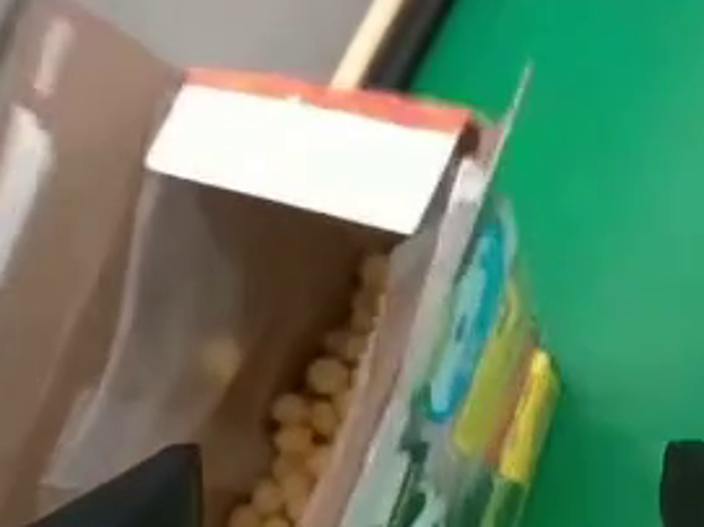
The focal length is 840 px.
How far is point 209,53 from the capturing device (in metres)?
1.585

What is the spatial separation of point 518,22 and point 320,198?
337mm

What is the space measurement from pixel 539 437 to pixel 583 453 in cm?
2.8

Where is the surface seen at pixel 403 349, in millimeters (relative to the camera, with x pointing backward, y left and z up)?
(-145, -9, -15)

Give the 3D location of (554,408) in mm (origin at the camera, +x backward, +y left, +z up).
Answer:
(-386, -94, -68)

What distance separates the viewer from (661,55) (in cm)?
42.2

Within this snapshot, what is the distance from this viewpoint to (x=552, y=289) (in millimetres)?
404

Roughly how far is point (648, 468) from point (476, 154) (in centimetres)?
26.4

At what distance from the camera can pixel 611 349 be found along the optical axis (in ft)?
1.267

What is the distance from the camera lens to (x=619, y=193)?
1.338ft

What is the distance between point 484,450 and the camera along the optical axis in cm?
25.7

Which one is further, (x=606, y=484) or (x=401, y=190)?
(x=606, y=484)

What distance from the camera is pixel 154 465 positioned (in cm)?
9.6

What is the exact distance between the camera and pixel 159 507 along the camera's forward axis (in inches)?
3.41

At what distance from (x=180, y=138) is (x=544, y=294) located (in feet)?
0.890

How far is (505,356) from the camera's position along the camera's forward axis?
0.253 meters

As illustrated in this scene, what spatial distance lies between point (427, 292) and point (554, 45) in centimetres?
33.3

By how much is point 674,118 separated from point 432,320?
30.5 cm

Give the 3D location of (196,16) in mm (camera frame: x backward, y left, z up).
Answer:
(-1625, 293, 460)
